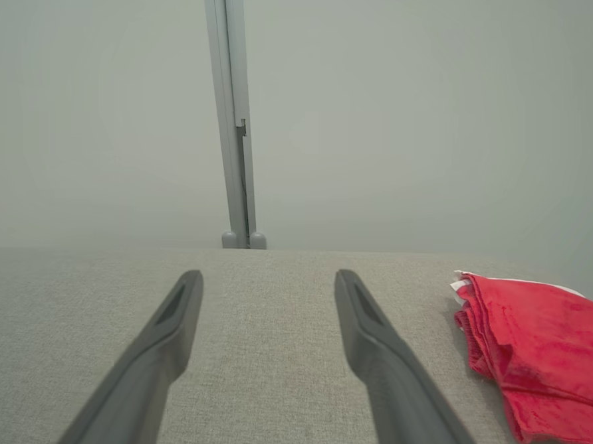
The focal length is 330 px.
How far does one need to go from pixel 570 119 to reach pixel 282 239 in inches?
24.16

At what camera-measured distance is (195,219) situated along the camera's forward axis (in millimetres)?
802

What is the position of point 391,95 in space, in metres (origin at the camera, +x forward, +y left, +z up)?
(0.668, -0.177, 0.239)

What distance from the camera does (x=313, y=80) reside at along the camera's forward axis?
661mm

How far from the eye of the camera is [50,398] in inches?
9.00

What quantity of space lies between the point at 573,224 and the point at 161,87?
3.027ft

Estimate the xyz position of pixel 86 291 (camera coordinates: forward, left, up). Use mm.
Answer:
(361, 251, -82)

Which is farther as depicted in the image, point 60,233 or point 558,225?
point 60,233

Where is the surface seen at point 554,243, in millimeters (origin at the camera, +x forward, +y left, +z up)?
(778, -568, -49)

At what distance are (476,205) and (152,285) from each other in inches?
26.81

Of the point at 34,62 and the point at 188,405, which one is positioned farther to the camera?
the point at 34,62

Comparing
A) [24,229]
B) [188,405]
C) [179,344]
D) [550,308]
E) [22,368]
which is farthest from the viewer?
[24,229]

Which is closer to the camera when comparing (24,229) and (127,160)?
(127,160)

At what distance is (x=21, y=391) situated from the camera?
23.3cm

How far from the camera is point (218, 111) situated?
2.283 ft

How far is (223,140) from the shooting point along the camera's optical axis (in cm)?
72.1

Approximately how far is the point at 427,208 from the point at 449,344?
498mm

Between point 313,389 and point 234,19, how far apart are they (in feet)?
2.105

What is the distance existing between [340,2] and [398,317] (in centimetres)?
55.0

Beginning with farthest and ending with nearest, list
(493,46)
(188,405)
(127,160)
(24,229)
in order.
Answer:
1. (24,229)
2. (127,160)
3. (493,46)
4. (188,405)

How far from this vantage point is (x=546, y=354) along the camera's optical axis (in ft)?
0.788

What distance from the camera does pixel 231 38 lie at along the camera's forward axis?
641mm

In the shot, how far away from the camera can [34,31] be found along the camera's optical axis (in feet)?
2.085
